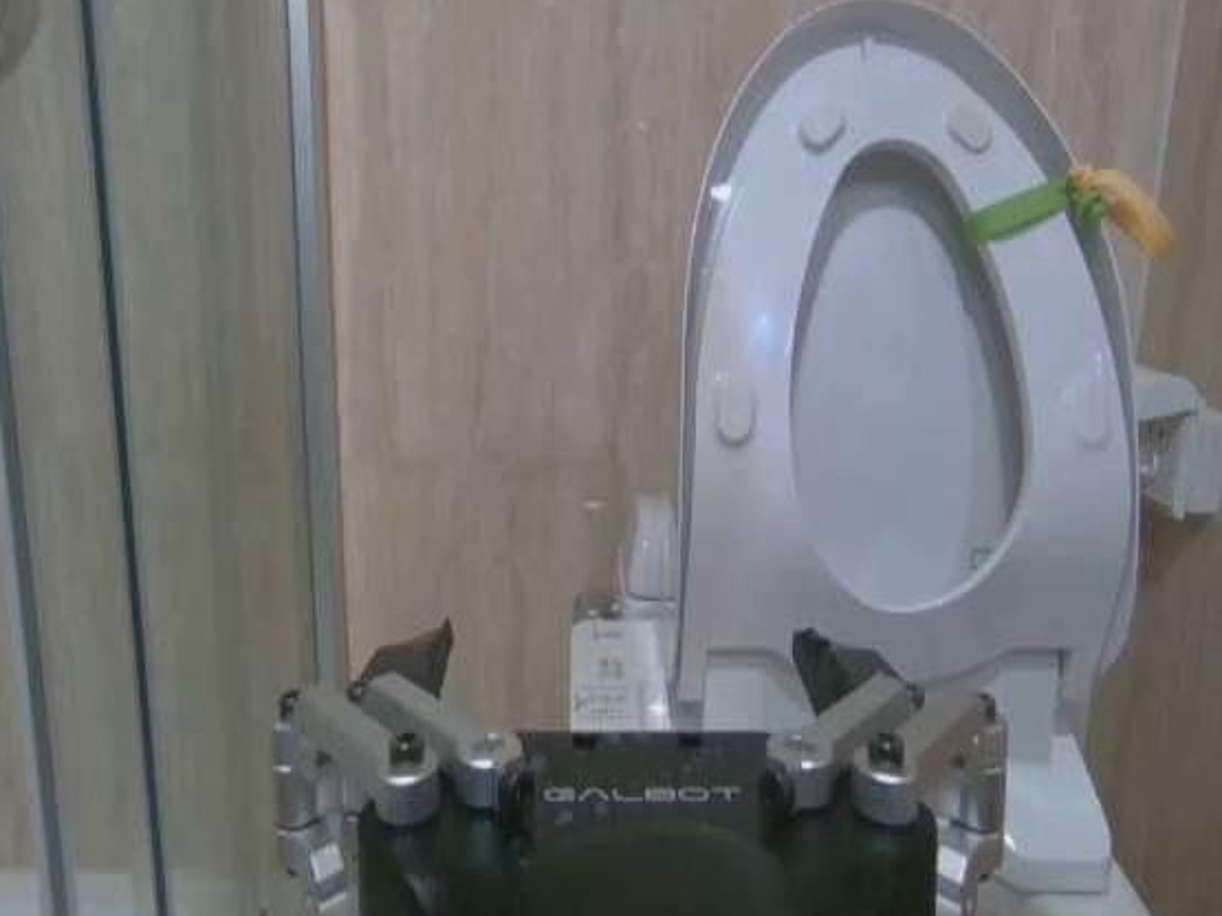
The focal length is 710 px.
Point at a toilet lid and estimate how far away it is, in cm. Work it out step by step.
Position in the image: (910, 476)
Opposite edges: (685, 349), (1128, 349)
Span in pixels = 1128 − 685 = 443 px
True span ≈ 37.2 cm
Depth = focal length × true span / span in pixels = 710 × 37.2 / 443 = 59.6 cm
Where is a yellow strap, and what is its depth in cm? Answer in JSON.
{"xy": [1130, 205], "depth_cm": 58.1}
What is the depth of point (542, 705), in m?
0.977
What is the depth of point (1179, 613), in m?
0.897
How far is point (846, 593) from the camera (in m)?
0.592
